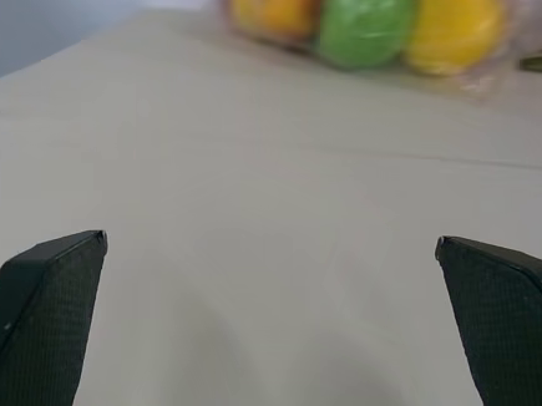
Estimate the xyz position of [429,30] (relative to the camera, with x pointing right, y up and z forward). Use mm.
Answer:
(125, 138, 404)

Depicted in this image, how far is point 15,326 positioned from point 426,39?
40.7cm

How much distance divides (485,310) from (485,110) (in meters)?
0.32

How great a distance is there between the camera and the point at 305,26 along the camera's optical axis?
17.62 inches

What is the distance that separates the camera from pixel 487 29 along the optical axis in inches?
15.71

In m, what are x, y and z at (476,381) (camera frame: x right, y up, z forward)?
(0.037, -0.032, 0.089)

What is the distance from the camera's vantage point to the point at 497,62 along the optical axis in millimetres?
461

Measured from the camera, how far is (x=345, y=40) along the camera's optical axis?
0.41 meters

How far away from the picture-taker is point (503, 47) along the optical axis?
427 millimetres

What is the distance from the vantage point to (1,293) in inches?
2.63

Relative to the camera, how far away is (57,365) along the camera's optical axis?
0.07m

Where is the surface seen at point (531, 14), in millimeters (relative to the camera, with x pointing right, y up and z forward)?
(206, 150, 405)

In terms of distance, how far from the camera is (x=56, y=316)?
2.91 inches

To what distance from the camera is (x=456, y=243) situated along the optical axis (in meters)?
0.10
